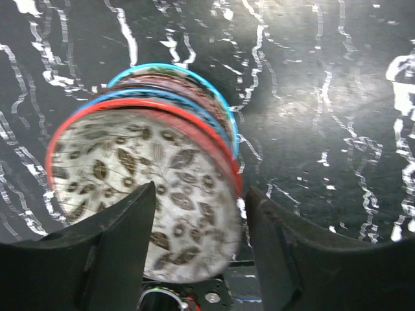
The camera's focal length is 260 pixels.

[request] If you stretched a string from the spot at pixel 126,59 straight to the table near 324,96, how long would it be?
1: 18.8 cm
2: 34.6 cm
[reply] 1
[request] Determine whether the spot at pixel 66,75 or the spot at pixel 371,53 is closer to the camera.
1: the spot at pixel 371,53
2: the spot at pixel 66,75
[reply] 1
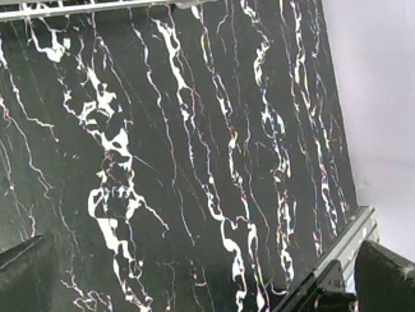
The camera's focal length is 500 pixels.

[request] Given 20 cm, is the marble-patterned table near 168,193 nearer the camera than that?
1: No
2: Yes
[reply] 1
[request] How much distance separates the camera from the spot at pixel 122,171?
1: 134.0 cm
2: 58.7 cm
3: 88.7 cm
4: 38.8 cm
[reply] 4
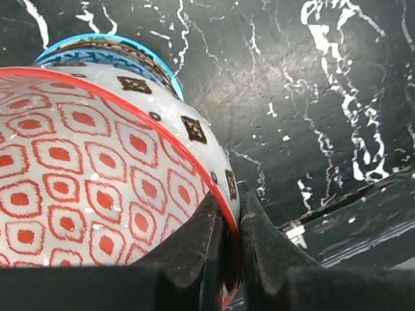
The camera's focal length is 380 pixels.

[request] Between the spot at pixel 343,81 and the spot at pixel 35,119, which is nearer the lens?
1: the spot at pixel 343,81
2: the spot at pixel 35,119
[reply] 2
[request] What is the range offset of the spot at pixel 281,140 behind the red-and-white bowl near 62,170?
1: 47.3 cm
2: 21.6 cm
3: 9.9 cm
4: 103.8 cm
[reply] 2
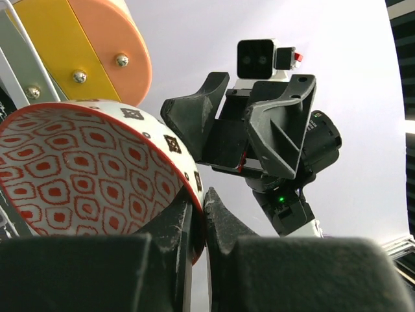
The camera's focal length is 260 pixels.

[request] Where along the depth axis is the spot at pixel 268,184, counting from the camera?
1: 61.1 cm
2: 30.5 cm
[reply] 2
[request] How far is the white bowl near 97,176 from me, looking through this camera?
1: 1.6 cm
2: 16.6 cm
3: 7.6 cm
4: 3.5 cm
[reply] 2
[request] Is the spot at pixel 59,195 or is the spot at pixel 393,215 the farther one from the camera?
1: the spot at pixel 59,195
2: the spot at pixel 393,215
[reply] 2
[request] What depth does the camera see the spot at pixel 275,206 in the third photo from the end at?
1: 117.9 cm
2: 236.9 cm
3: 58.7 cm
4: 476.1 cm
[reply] 3
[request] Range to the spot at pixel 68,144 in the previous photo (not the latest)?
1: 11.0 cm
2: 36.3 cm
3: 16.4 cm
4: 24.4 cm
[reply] 3
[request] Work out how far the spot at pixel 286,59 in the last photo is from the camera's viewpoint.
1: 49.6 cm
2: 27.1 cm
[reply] 2
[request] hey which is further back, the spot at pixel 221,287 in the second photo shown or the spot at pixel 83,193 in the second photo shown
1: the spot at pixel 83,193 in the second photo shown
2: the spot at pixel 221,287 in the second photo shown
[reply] 2
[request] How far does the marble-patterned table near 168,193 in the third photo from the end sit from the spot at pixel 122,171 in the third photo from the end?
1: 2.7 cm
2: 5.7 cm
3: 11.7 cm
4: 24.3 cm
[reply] 2
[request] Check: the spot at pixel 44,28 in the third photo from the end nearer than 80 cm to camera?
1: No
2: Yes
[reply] 2
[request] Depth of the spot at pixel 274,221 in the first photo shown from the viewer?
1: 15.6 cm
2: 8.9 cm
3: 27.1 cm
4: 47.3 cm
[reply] 2
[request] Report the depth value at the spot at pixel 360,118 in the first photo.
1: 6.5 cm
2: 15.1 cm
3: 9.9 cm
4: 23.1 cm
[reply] 4
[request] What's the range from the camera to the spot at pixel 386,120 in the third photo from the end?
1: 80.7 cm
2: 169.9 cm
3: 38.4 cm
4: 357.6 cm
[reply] 1
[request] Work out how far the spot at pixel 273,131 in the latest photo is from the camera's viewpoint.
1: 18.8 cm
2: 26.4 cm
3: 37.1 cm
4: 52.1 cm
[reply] 1
